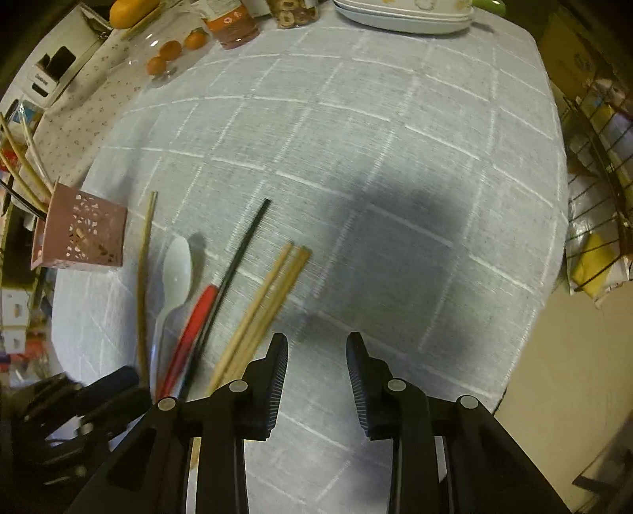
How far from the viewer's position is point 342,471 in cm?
13.0

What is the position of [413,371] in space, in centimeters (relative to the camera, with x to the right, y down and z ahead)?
(5.6, 5.6, 12.9)

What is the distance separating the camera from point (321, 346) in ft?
0.470

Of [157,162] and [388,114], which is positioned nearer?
[388,114]

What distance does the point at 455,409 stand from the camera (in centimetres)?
6.6

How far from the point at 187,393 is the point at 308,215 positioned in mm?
167

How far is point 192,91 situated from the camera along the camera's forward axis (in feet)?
0.658

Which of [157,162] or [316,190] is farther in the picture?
[157,162]

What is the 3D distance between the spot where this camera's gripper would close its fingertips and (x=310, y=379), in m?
0.030

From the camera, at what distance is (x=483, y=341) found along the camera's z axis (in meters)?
0.121

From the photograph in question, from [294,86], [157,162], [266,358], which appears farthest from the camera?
[157,162]

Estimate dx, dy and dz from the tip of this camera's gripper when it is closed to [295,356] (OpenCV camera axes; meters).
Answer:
(-0.015, 0.013, 0.017)

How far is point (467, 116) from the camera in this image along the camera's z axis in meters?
0.132

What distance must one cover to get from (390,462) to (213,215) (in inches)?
8.61

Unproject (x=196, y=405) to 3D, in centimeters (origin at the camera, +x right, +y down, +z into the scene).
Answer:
(-4.3, 4.5, 7.0)

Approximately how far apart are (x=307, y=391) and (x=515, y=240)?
0.168 metres

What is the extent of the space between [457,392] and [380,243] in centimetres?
10.6

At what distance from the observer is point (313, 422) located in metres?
0.139

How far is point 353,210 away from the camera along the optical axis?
0.481ft

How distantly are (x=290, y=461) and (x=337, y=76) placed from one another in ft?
1.022

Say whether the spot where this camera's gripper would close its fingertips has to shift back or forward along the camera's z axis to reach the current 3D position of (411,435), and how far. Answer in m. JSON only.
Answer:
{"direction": "back", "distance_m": 0.075}

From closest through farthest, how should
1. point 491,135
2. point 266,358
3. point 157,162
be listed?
point 266,358, point 491,135, point 157,162

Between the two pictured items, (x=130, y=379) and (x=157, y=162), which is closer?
(x=130, y=379)

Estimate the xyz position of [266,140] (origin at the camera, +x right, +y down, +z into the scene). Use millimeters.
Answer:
(-41, -108, 166)

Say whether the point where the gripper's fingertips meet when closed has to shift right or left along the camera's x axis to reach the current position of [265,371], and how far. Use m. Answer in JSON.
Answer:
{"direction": "left", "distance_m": 0.022}

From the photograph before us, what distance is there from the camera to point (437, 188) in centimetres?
13.6

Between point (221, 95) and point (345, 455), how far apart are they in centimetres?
33.5
